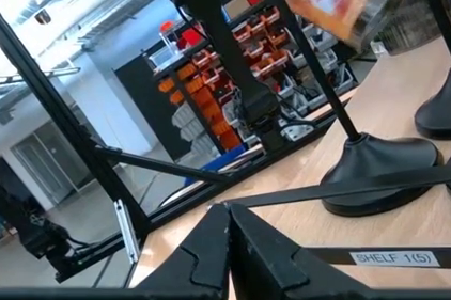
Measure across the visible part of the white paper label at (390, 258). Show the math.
Real size: about 3.6 cm
Edges: (353, 258), (436, 258)
Apparent size = 436 - 353 = 83 px
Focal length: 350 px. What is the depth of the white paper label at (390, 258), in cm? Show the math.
Distance = focal length * real size / apparent size = 350 * 3.6 / 83 = 15.2 cm
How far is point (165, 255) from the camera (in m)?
0.690
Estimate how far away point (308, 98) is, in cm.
264.6
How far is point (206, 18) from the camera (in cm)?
64.1
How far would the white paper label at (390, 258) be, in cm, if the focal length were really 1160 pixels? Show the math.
Distance = focal length * real size / apparent size = 1160 * 3.6 / 83 = 50.3 cm
